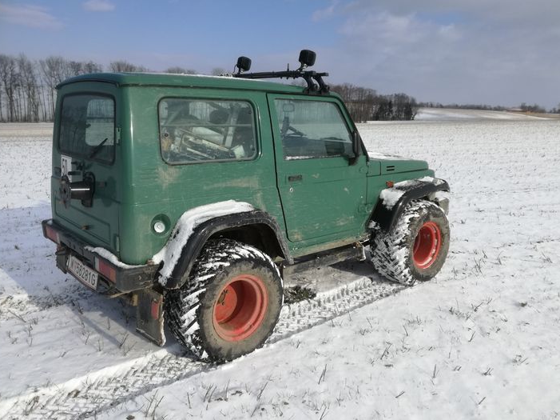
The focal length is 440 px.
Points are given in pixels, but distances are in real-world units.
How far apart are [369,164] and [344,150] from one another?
0.34 metres

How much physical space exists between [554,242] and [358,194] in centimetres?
351

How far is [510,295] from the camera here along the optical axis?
174 inches

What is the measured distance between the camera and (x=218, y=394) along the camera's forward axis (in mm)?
2896

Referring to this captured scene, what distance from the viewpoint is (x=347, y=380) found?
10.1 ft

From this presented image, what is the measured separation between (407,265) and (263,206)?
1887mm

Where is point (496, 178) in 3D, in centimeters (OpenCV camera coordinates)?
(578, -83, 1185)

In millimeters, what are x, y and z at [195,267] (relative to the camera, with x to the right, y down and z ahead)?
(-603, 409, 3129)

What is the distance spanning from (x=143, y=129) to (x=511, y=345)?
127 inches

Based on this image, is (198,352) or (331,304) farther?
(331,304)

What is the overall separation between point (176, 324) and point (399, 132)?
3235cm

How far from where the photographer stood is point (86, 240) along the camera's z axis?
11.3 ft

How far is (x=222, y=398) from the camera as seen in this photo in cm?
286

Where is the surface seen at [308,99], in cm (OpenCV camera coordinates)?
(26, -98, 393)

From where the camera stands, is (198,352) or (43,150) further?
(43,150)

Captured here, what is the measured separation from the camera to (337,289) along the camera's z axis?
4578 mm

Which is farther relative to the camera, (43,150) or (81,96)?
(43,150)

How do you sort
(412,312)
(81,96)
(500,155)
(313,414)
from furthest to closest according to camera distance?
1. (500,155)
2. (412,312)
3. (81,96)
4. (313,414)

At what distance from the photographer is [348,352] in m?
3.42

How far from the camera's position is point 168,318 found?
126 inches

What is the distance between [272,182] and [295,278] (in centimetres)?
166

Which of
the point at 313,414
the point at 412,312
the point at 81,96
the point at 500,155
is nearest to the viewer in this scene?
the point at 313,414

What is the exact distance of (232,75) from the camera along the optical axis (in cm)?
454
